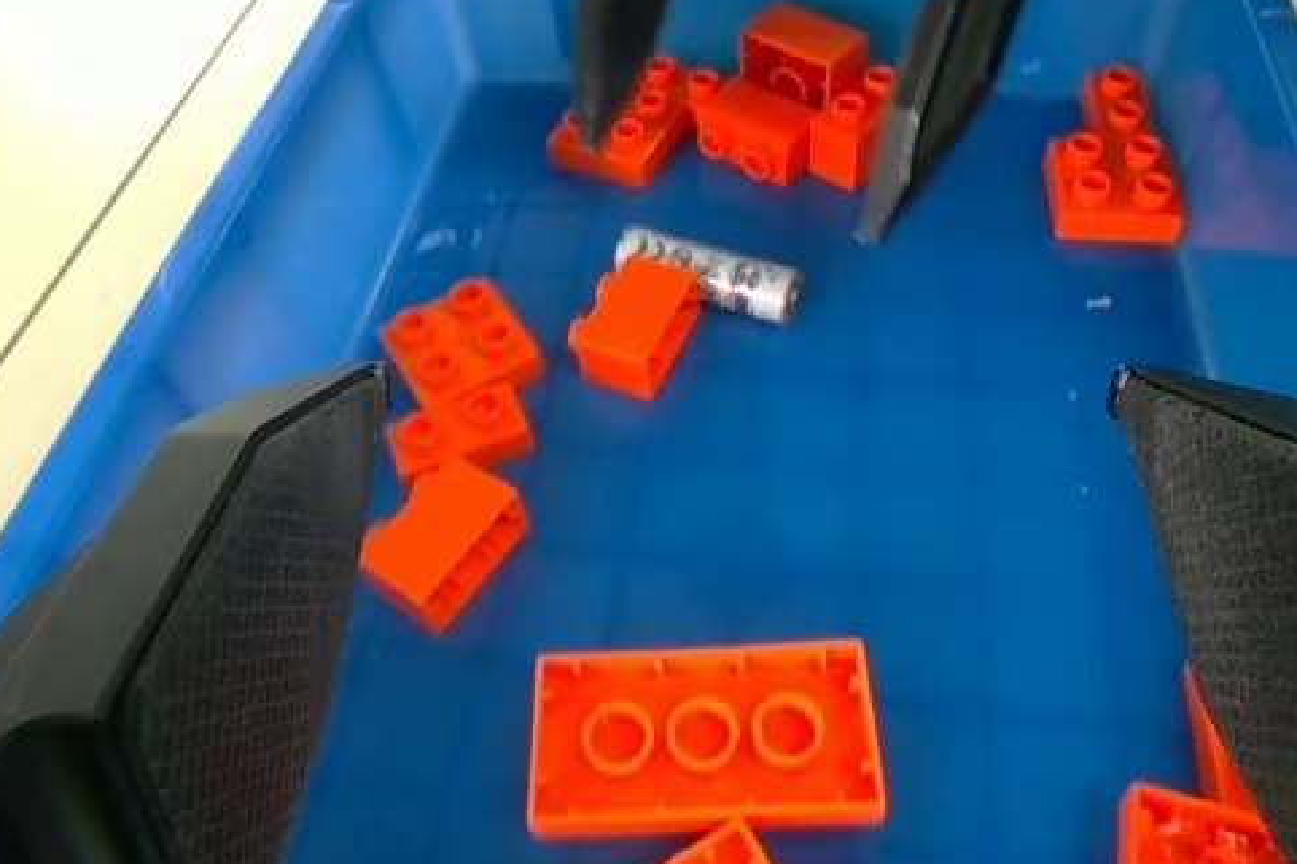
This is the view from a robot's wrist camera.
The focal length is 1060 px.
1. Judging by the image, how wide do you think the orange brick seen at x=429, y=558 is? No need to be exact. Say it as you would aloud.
One inch.
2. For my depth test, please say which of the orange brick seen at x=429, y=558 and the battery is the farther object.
The battery.
